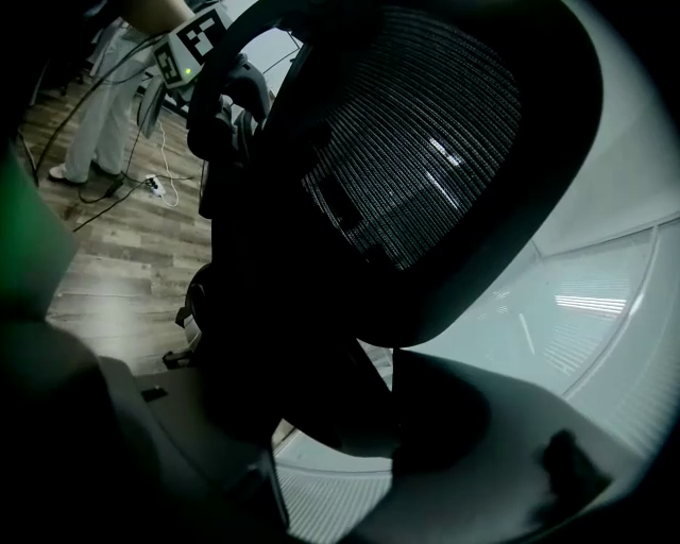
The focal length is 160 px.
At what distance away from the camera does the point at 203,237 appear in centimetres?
102.9

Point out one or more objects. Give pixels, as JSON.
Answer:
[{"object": "backrest", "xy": [426, 159]}]

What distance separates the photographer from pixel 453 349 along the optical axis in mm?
838

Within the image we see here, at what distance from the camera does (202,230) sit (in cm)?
105.4
